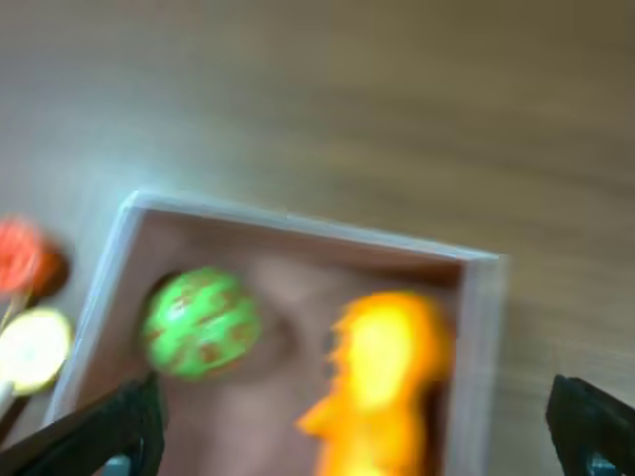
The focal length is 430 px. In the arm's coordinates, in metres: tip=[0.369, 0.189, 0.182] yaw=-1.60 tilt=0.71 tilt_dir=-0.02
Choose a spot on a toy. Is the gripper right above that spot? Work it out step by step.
Toy: at (384, 364)
Spot straight below the gripper: (368, 375)
Gap right in the image: about 0.009 m
Gap up in the image: about 0.006 m
Image right, in the arm's axes = (cos(yaw), sin(yaw)) = (cos(-1.60), sin(-1.60)) = (-0.029, -1.000)
Image up, in the arm's axes = (-sin(yaw), cos(yaw)) = (1.000, -0.029)
Move = gap right * image right + gap up * image up = 0.009 * (-0.029, -1.000) + 0.006 * (1.000, -0.029) = (0.006, -0.009) m
New position = tip + move = (0.369, 0.189) + (0.006, -0.009) = (0.375, 0.180) m
Distance to move = sqrt(0.006^2 + (-0.009)^2) = 0.011 m
Lined up (within 0.02 m)? 0.011 < 0.02, so yes
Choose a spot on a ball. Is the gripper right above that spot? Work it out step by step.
Ball: at (201, 321)
Spot straight below the gripper: (368, 375)
Gap right in the image: about -0.094 m
Gap up in the image: about 0.028 m
Image right, in the arm's axes = (cos(yaw), sin(yaw)) = (cos(-1.60), sin(-1.60)) = (-0.029, -1.000)
Image up, in the arm's axes = (-sin(yaw), cos(yaw)) = (1.000, -0.029)
Move = gap right * image right + gap up * image up = -0.094 * (-0.029, -1.000) + 0.028 * (1.000, -0.029) = (0.031, 0.093) m
New position = tip + move = (0.369, 0.189) + (0.031, 0.093) = (0.400, 0.282) m
Distance to move = sqrt(0.031^2 + 0.093^2) = 0.098 m
Lined up (within 0.02 m)? 0.098 >= 0.02, so no
